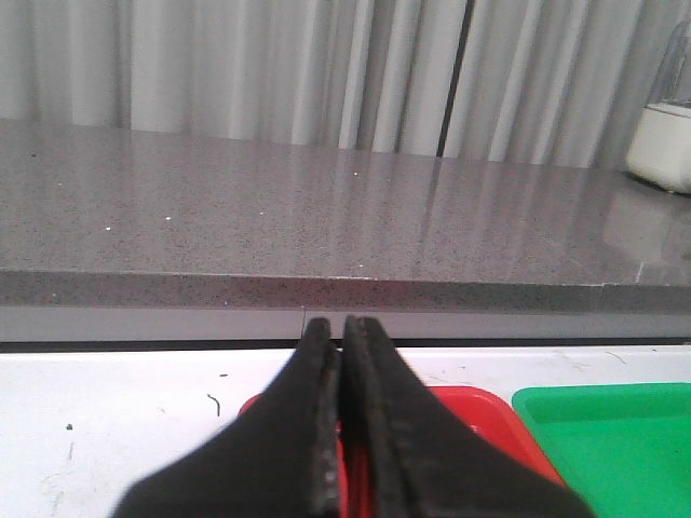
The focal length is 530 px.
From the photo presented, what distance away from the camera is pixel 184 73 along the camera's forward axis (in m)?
1.125

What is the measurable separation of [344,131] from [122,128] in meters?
0.482

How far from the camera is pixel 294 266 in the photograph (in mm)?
610

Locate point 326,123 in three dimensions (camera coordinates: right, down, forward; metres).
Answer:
(-0.046, -0.260, 1.231)

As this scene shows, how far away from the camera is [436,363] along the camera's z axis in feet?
2.072

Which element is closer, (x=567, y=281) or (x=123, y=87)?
(x=567, y=281)

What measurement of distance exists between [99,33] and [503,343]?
95.4 centimetres

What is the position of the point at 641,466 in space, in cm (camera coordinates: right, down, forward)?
(28.1, 22.0, 50.7)

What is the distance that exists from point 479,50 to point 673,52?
498 millimetres

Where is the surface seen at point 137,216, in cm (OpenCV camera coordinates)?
(-27.1, -2.4, 69.0)

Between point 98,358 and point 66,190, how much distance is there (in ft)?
0.968

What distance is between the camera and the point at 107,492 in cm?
41.4

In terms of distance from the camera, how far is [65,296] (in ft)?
1.789

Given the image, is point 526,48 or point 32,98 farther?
point 526,48

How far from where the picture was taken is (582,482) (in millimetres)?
468

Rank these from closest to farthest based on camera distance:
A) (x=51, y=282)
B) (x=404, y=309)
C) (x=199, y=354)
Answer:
(x=51, y=282) → (x=199, y=354) → (x=404, y=309)

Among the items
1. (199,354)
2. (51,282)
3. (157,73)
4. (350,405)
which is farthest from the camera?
(157,73)

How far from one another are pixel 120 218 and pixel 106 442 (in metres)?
0.305

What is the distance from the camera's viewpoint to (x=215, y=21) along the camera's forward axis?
109.2 cm

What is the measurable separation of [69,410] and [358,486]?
491 mm

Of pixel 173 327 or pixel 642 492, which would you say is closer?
pixel 642 492

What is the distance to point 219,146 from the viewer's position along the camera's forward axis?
1103 millimetres

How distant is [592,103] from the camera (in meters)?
1.319
